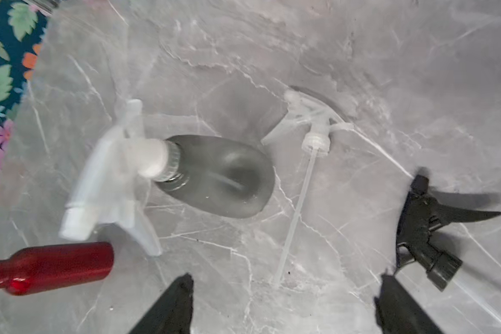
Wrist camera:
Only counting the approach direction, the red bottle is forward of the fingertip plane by 16.6 centimetres.
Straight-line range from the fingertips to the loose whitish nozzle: 24.3 centimetres.
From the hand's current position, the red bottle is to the left.
